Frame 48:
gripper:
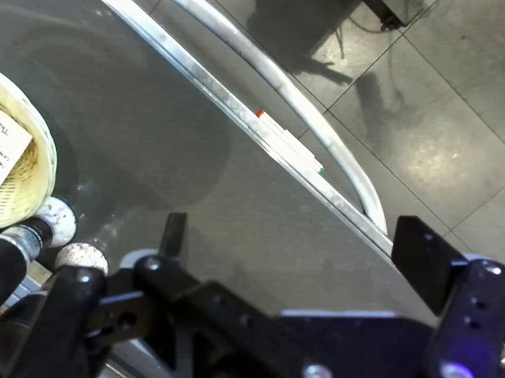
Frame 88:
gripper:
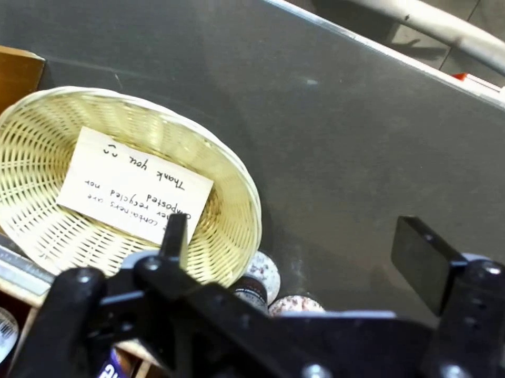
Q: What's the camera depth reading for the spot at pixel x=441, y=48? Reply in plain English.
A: 42.4 cm from the camera.
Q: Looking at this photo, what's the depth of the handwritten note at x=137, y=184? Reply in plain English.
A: 33.7 cm from the camera.
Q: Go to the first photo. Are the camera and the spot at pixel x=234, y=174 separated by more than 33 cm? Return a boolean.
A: true
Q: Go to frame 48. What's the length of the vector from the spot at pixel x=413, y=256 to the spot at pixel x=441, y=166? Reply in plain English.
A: My estimate is 134.9 cm.
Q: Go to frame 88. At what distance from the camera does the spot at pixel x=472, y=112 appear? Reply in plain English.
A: It's 32.7 cm away.
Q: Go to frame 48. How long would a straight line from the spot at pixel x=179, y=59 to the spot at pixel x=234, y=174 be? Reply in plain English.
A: 13.3 cm
